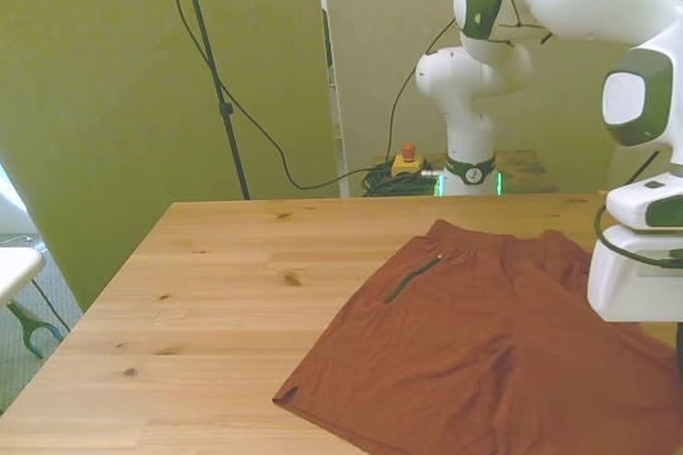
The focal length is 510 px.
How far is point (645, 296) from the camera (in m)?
0.400
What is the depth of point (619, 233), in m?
0.391
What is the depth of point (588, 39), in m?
0.604
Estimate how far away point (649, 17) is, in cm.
55.8
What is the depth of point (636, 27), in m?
0.571
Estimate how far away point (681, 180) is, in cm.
38.5
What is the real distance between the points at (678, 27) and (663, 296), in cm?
21.1
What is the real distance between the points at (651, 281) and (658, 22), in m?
0.324
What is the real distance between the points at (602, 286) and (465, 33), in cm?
50.6
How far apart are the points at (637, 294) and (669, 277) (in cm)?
2.7
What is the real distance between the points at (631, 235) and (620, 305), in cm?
6.0
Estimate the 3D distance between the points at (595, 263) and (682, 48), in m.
0.177
